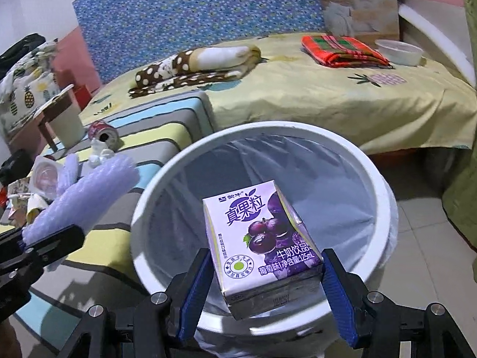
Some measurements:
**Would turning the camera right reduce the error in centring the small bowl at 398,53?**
Yes.

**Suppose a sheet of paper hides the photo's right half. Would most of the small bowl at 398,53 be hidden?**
Yes.

